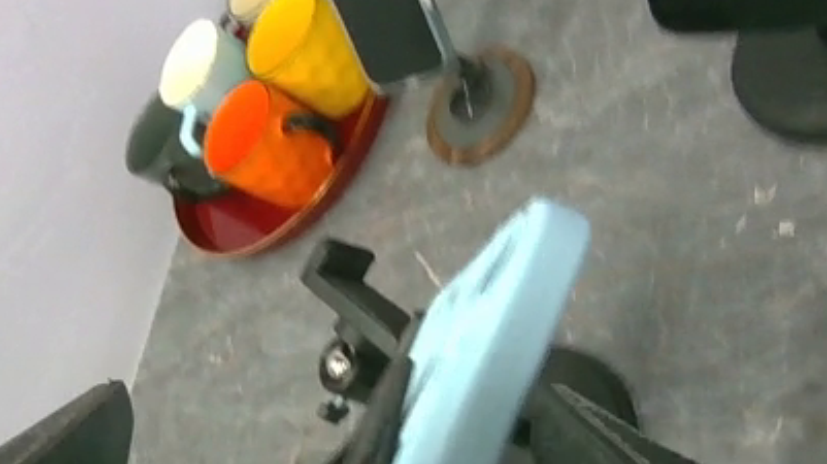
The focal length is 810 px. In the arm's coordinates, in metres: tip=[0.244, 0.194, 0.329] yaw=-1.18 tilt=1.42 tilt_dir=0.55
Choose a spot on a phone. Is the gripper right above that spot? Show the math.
Phone: at (485, 374)
Where the gripper would land: (414, 429)
Gap right in the image ≈ 0.021 m
Gap up in the image ≈ 0.006 m
Image right, in the arm's axes = (cos(yaw), sin(yaw)) = (cos(-1.18), sin(-1.18)) = (0.381, -0.925)
Image up, in the arm's axes = (-sin(yaw), cos(yaw)) = (0.925, 0.381)
Move = gap right × image right + gap up × image up = 0.021 × (0.381, -0.925) + 0.006 × (0.925, 0.381) = (0.014, -0.017) m
Target = tip + move = (0.244, 0.194) + (0.014, -0.017) = (0.258, 0.177) m
Distance to move = √(0.014² + (-0.017)²) = 0.022 m
Lined up (within 0.02 m)? 0.022 ≥ 0.02, so no
